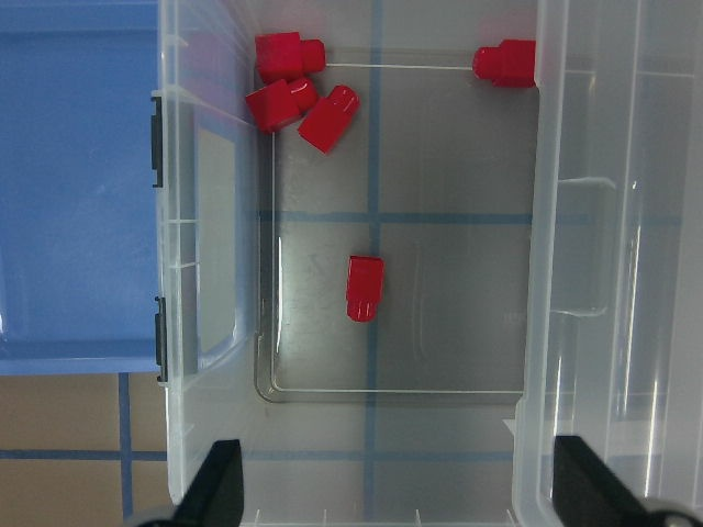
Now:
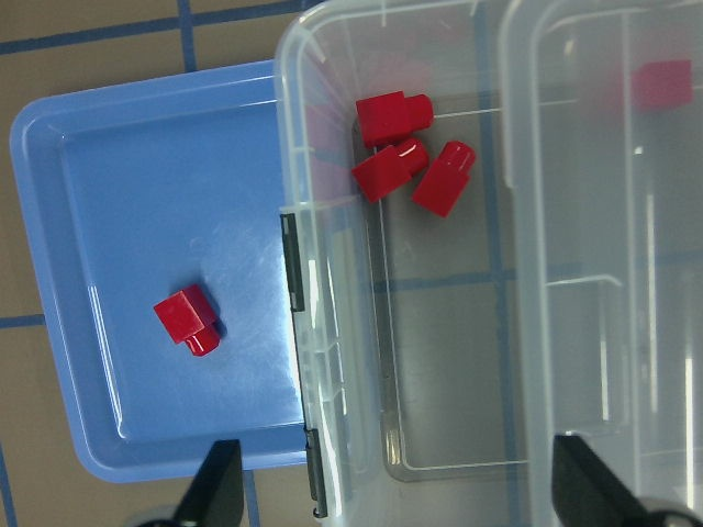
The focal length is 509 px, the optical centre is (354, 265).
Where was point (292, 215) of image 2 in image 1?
[160, 98]
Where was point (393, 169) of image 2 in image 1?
[283, 101]
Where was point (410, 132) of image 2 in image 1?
[302, 71]
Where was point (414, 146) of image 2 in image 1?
[305, 85]
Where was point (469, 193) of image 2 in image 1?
[355, 138]
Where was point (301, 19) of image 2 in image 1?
out of view
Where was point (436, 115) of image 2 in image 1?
[331, 64]
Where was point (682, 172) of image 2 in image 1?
[539, 143]
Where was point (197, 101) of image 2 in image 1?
[111, 18]
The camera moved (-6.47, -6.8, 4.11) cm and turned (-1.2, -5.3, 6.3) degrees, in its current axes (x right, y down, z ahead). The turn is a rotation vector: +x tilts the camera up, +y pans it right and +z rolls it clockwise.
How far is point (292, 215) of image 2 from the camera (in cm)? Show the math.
Same point in image 1: (160, 98)
Lens distortion: small
With the camera's turn undone = (160, 98) rotated by (1.2, 5.3, -6.3) degrees = (194, 111)
Disparity in y = 111 - 215 = -104 px
Pixels from centre = 111 - 265 = -154 px
Depth = (focal length * move down - pixels from centre * move ahead) / disparity = (509 * (-6.8) - (-154) * 4.11) / (-104) = (-3461.2 - (-632.94)) / (-104) = -2828.26 / (-104) = 27.2 cm
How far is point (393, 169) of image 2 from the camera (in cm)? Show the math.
Same point in image 1: (283, 101)
Lens distortion: small
With the camera's turn undone = (283, 101) rotated by (1.2, 5.3, -6.3) degrees = (312, 97)
Disparity in x = 312 - 393 = -81 px
Pixels from centre = 312 - 354 = -42 px
Depth = (focal length * move right - pixels from centre * move ahead) / disparity = (509 * (-6.47) - (-42) * 4.11) / (-81) = (-3293.23 - (-172.62)) / (-81) = -3120.61 / (-81) = 38.5 cm
